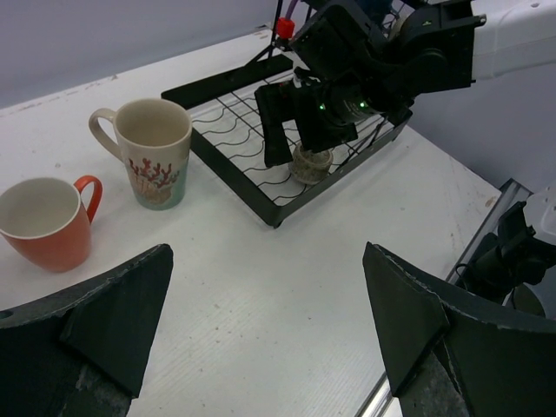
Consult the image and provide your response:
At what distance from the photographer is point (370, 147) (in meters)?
0.61

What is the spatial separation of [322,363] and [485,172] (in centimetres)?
59.6

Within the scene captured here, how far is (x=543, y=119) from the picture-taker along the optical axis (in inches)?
25.11

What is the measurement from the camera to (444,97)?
73.9cm

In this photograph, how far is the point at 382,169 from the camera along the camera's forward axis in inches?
26.09

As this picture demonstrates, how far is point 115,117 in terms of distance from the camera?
40.5 cm

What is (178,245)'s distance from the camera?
0.47m

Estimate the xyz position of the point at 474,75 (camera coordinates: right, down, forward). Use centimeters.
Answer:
(17.1, -12.2, 29.9)

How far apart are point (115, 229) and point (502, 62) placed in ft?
1.59

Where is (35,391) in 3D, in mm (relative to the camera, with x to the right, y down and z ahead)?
(-49, 36, 66)

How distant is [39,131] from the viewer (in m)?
0.54

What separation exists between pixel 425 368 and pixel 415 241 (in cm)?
51.7

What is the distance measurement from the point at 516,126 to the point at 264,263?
58.3cm

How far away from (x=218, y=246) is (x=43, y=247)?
21.0 centimetres

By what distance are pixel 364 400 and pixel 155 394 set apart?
0.799 ft

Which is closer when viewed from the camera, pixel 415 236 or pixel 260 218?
pixel 260 218

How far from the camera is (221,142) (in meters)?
0.58

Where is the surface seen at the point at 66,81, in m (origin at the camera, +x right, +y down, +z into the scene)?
(-0.408, -0.244, 0.629)

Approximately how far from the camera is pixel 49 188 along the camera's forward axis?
0.38 meters

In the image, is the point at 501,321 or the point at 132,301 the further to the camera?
the point at 132,301

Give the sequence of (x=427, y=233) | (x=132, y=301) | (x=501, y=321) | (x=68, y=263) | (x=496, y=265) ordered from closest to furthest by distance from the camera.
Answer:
(x=501, y=321)
(x=132, y=301)
(x=68, y=263)
(x=496, y=265)
(x=427, y=233)

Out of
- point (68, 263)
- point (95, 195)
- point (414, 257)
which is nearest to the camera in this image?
point (68, 263)

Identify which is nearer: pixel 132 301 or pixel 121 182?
pixel 132 301
